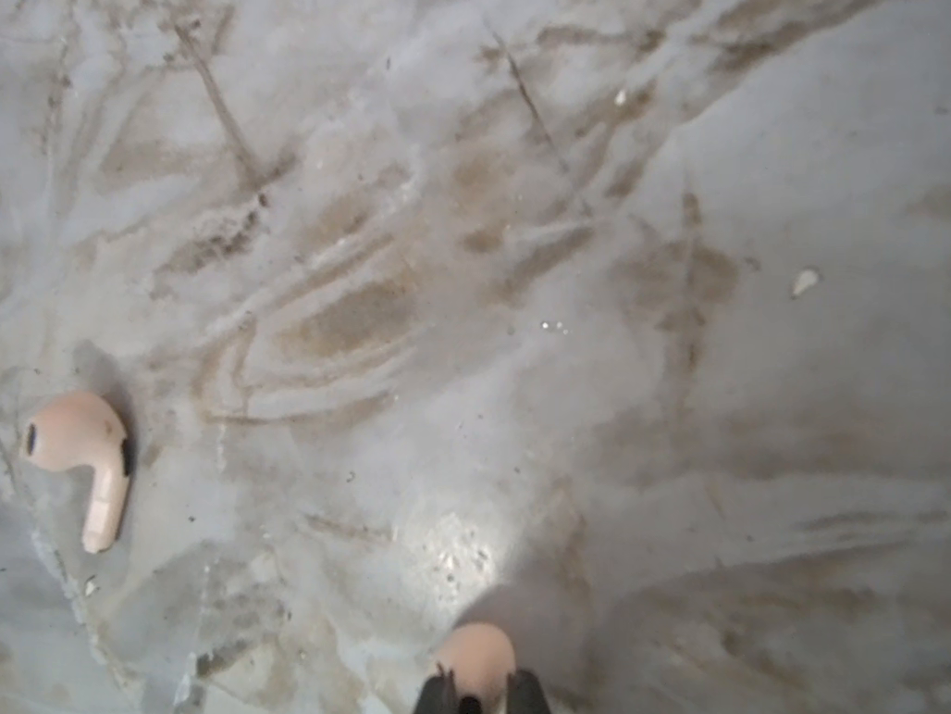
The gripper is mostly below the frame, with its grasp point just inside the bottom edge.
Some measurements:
- sideways and vertical correction to aim the gripper at the earbud located at (73,431)?
1) right 7.8 cm; down 2.0 cm
2) left 7.8 cm; up 2.0 cm
3) right 7.8 cm; up 2.0 cm
4) left 7.8 cm; down 2.0 cm
- 2
- Along the gripper's forward direction, how far do the fingertips have left to the earbud located at (73,431)?
1) 4.1 cm
2) 2.4 cm
3) 1.4 cm
4) 0.8 cm
- 1
